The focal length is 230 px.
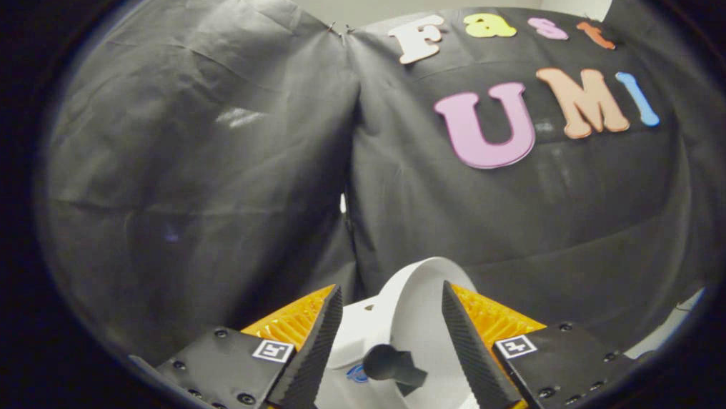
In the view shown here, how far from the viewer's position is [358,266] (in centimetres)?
76.1

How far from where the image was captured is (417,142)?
2.453 ft

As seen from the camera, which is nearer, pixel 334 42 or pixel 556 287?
pixel 556 287

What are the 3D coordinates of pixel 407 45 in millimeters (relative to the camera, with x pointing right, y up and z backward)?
(166, 799, -786)

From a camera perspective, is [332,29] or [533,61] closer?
[533,61]

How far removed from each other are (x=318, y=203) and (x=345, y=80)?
586 millimetres

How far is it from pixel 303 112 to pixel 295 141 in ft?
0.42

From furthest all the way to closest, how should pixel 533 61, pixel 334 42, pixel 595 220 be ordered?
1. pixel 334 42
2. pixel 533 61
3. pixel 595 220

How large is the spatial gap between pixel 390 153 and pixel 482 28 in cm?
80.7

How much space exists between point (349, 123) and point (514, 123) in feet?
1.88

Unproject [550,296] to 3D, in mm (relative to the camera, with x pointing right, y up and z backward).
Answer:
(550, -334, -486)

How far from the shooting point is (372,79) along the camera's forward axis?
842mm

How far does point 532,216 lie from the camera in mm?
560

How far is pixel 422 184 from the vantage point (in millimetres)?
726

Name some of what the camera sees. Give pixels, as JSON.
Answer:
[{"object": "white lid", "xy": [410, 300]}, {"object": "dark round-headed knob", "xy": [390, 362]}]

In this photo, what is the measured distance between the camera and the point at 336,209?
0.73 metres

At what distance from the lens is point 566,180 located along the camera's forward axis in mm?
513

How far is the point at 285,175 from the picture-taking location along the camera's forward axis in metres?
0.56
